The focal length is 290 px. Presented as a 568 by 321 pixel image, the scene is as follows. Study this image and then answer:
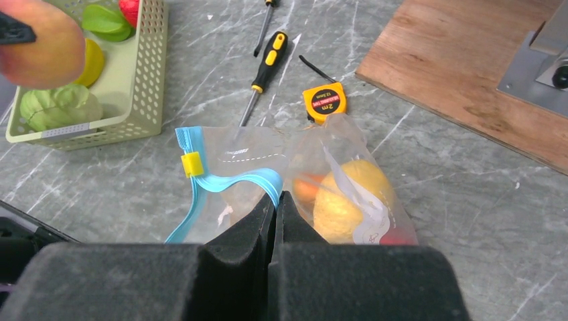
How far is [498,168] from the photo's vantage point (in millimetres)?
353

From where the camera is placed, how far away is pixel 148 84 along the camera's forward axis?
0.446 metres

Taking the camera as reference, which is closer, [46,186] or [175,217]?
[175,217]

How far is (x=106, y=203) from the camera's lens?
17.77 inches

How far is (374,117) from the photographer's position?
40.5cm

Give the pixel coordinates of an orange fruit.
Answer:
(305, 187)

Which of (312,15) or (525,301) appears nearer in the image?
(525,301)

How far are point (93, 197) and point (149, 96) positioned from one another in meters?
0.186

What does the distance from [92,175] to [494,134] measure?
0.591 meters

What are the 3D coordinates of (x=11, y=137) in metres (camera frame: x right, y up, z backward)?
(-0.407, 0.032, -0.422)

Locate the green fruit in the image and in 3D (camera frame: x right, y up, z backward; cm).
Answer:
(57, 107), at (-33.1, 7.4, -41.0)

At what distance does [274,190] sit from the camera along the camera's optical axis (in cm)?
13.0

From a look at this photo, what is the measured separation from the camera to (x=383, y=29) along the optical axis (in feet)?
1.456

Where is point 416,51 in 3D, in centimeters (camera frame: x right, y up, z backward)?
(17.9, 15.2, -40.7)

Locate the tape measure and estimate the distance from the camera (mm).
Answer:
(324, 100), 405 mm

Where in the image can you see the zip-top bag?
(254,156)

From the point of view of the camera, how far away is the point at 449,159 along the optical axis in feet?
1.205

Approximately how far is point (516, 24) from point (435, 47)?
108 millimetres

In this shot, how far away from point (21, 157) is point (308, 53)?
53.9 cm

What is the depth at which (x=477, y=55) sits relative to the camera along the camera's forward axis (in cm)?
38.7

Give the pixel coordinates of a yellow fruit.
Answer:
(335, 211)

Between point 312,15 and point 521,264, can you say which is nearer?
point 521,264

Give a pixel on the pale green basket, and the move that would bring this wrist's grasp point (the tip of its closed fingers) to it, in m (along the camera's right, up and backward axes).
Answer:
(150, 73), offset (-0.212, 0.152, -0.303)
